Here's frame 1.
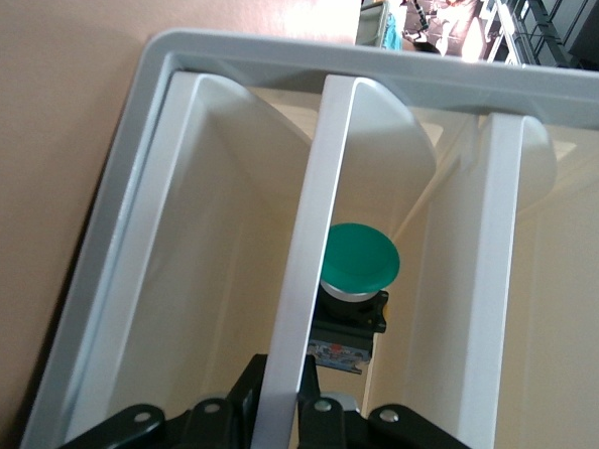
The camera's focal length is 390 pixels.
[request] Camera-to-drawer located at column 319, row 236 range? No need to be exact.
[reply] ~0.14 meters
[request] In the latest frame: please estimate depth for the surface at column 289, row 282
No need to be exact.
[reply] ~0.13 meters
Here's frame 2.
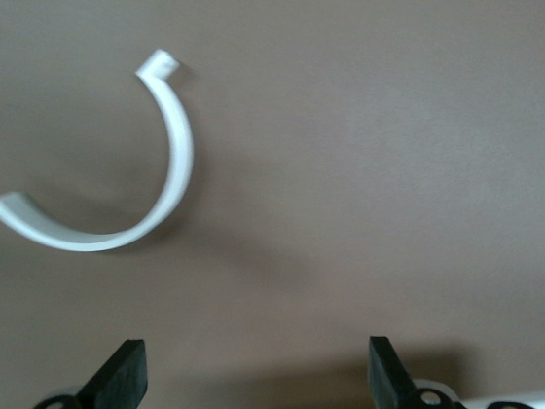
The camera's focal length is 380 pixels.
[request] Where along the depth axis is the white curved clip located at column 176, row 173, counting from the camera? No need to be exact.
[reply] ~0.29 meters
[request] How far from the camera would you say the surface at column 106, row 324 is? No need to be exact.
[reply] ~0.33 meters
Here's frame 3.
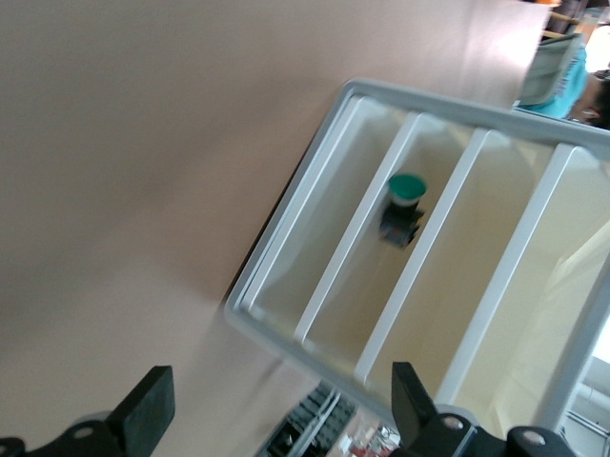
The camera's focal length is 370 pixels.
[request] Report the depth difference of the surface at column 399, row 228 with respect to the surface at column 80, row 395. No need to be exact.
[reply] ~0.11 meters
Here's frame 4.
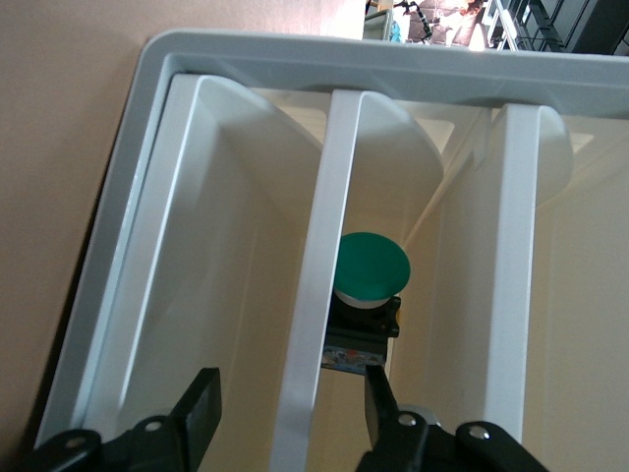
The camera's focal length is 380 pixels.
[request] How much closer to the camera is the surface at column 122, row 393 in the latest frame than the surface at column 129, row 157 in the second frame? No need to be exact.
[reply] 0.17 meters
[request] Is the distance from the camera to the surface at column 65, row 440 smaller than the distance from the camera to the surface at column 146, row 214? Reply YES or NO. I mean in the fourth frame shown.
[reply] YES
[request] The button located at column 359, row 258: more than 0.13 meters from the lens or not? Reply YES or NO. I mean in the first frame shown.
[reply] YES
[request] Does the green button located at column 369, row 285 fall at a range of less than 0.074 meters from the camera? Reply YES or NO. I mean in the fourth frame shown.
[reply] NO
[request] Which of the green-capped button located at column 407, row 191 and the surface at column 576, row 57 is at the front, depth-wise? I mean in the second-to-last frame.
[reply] the green-capped button located at column 407, row 191
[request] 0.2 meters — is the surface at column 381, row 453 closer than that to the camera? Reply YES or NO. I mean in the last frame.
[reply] YES
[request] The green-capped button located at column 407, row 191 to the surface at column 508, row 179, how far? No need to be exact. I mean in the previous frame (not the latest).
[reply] ~0.10 meters
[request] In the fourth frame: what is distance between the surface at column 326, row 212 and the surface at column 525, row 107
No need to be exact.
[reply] ~0.09 meters
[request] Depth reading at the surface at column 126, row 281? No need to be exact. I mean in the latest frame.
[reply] ~0.14 meters
